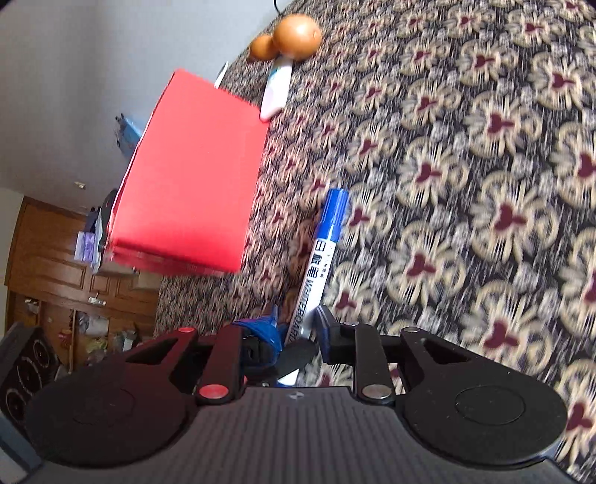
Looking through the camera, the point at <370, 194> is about 16.9 cm away.
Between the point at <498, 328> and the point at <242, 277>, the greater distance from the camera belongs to the point at <242, 277>.
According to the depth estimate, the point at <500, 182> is 10.5 cm from the camera.
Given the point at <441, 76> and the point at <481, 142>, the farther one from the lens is the point at <441, 76>.
